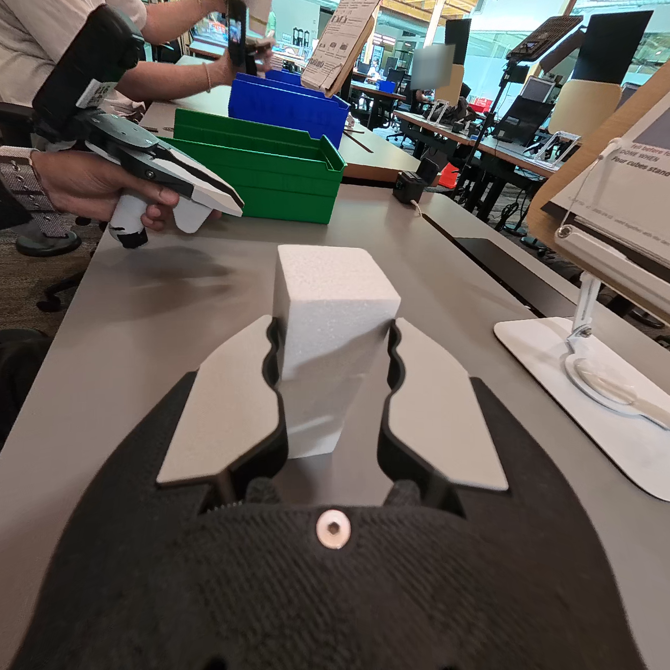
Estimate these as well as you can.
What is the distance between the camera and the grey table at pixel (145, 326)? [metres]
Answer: That's 0.275 metres.
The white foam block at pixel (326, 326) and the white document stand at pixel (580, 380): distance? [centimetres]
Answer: My estimate is 35.3 centimetres.
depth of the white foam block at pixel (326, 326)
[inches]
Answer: Approximately 4.8 inches.
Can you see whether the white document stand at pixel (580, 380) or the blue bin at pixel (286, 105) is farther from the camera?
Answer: I'd go with the blue bin.
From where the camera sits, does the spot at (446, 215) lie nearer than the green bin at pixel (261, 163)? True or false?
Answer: False
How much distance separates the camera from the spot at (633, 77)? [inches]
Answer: Estimated at 165.8 inches.
